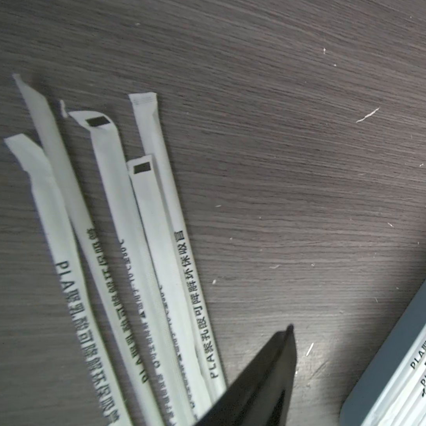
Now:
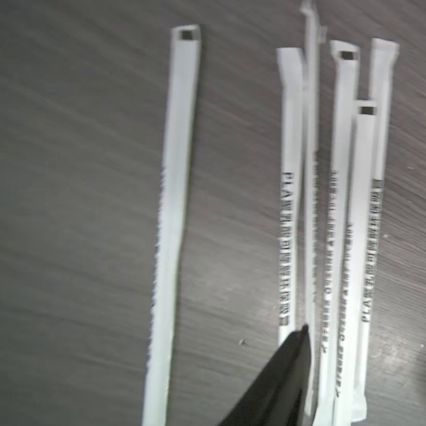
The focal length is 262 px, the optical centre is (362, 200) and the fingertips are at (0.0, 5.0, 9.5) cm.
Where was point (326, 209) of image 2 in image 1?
[128, 281]
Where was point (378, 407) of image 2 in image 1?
out of view
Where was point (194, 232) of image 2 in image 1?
out of view
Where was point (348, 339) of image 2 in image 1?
[200, 403]
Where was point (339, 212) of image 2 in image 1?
[141, 280]
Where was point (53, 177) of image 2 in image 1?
out of view
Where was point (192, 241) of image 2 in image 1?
out of view
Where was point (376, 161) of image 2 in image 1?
[170, 213]
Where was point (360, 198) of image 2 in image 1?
[164, 257]
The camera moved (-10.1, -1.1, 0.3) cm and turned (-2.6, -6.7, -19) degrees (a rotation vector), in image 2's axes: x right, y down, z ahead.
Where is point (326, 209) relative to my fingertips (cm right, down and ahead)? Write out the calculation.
Match in image 1: (128, 281)
Lens distortion: small
With the camera's turn undone = (128, 281) rotated by (2.6, 6.7, 19) degrees = (169, 194)
Shift in x = 169 - 326 = -157 px
Pixels from centre = 169 - 362 = -193 px
Depth = (focal length × move right - pixels from centre × move ahead) / shift = (262 × (-10.1) - (-193) × 0.3) / (-157) = (-2646.2 - (-57.9)) / (-157) = -2588.3 / (-157) = 16.5 cm
Right of the camera = (x - centre x) × depth / focal length = (326 - 362) × 16.5 / 262 = -2.3 cm
Down from the camera = (y - centre y) × depth / focal length = (209 - 200) × 16.5 / 262 = 0.6 cm
From the fingertips = (right, down, depth) - fingertips = (-2.3, 0.6, 16.5) - (0.0, 5.0, 9.5) = (-2.3, -4.4, 7.0) cm
Is that point where the fingertips would close? no
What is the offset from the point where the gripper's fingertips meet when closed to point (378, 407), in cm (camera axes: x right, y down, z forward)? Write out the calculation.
Match in image 1: out of view, so can't triangulate
Estimated depth ≈ 18.7 cm
Right of the camera ≈ 1.2 cm
Down from the camera ≈ 13.9 cm
From the fingertips = (right, down, depth) - fingertips = (1.2, 13.9, 18.7) - (0.0, 5.0, 9.5) = (1.2, 8.9, 9.2) cm
Is that point where the fingertips would close? no
